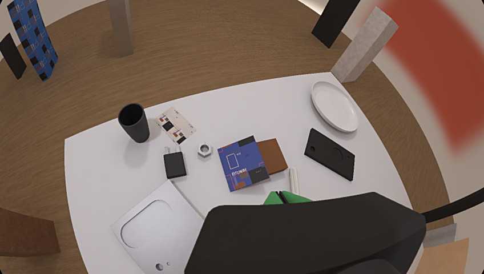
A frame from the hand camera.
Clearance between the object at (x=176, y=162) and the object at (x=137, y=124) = 1.7 inches
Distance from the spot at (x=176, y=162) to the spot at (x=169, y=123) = 3.8 inches
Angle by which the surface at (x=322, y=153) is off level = 0 deg
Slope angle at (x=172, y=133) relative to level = 0 deg
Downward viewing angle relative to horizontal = 58 deg
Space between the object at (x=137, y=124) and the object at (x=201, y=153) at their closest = 4.1 inches
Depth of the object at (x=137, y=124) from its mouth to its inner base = 2.7 inches
